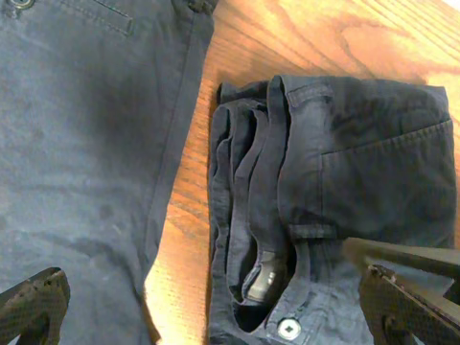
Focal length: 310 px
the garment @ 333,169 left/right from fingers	95 mm to the right
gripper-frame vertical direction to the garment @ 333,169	down
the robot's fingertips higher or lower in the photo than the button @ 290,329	higher
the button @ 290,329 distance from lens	241 mm
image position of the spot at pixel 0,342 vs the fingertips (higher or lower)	lower
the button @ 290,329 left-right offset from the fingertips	59 mm to the right
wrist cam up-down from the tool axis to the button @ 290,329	143 mm down
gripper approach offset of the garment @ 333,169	156 mm
